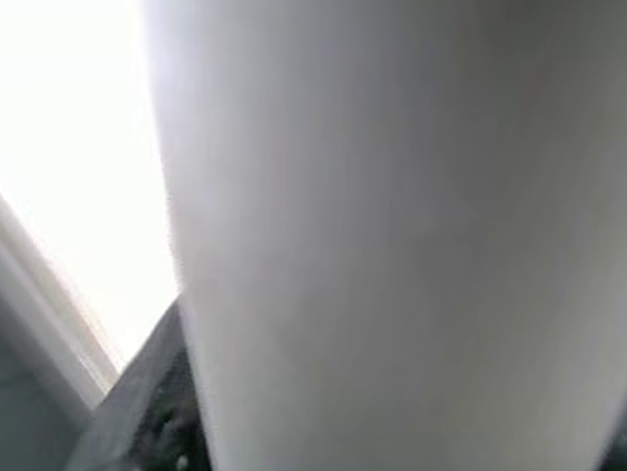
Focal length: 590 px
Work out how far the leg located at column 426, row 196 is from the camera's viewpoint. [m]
Looks like 0.044 m.
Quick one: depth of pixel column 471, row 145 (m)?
Looks like 0.042 m.
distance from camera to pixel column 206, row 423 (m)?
The camera is 0.061 m from pixel column 206, row 423.
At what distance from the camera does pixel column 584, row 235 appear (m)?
Roughly 0.046 m from the viewpoint.
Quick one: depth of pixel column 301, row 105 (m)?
Approximately 0.043 m.
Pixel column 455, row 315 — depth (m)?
Roughly 0.049 m from the viewpoint.
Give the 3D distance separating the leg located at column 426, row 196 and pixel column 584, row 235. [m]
Roughly 0.013 m in a straight line.
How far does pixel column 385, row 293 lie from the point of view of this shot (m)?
Somewhere near 0.049 m.
